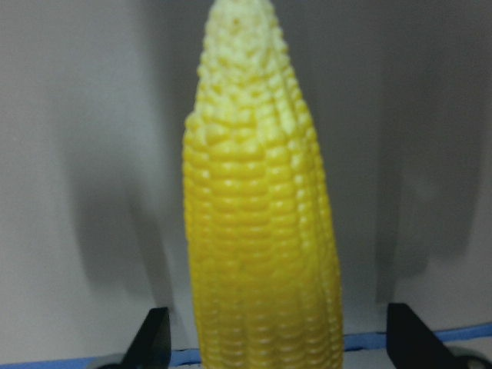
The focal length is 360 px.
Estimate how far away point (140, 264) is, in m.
0.145
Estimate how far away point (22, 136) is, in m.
0.125
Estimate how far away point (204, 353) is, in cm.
11.2
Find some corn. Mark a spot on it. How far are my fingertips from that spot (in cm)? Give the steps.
Where the fingertips would meet: at (275, 313), depth ≈ 16.0 cm
Corn: at (264, 260), depth ≈ 9.1 cm
Ahead = object depth - fingertip depth = 9.1 - 16.0 = -6.9 cm
Right of the fingertips ≈ -0.8 cm
Down from the fingertips ≈ -3.8 cm
Total distance = sqrt(ahead^2 + right^2 + down^2) = sqrt((-6.9)^2 + (-0.8)^2 + (-3.8)^2) = 7.9 cm
